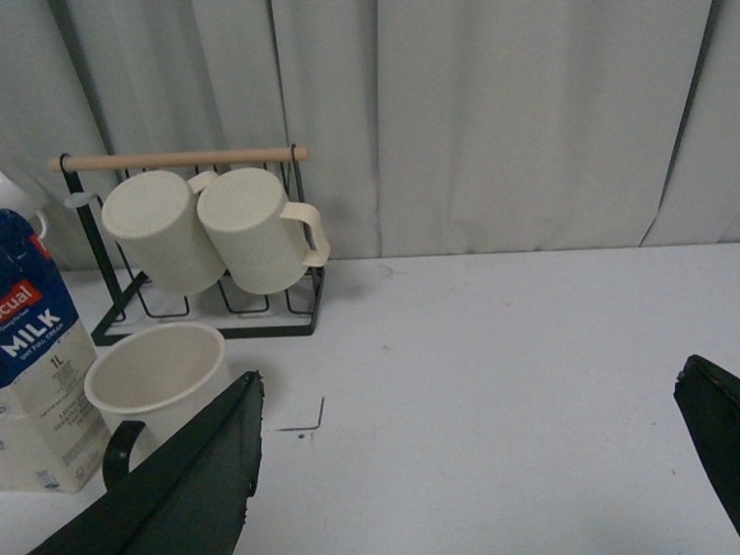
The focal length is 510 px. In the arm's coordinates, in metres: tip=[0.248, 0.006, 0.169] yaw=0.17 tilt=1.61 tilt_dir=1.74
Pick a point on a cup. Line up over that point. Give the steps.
Cup: at (156, 382)
Spot straight below the gripper: below the image
Error right in the image ≈ -0.221 m
Error up in the image ≈ 0.241 m
Image right, in the arm's axes = (cos(yaw), sin(yaw)) = (cos(0.17), sin(0.17)) = (0.986, 0.169)
Image up, in the arm's axes = (-sin(yaw), cos(yaw)) = (-0.169, 0.986)
Move = error right · image right + error up · image up = -0.221 · (0.986, 0.169) + 0.241 · (-0.169, 0.986) = (-0.259, 0.200) m
New position = tip + move = (0.248, 0.006) + (-0.259, 0.200) = (-0.011, 0.206) m
Distance to move = √((-0.259)² + 0.200²) = 0.327 m
Lined up already (within 0.02 m)? 0.327 ≥ 0.02, so no
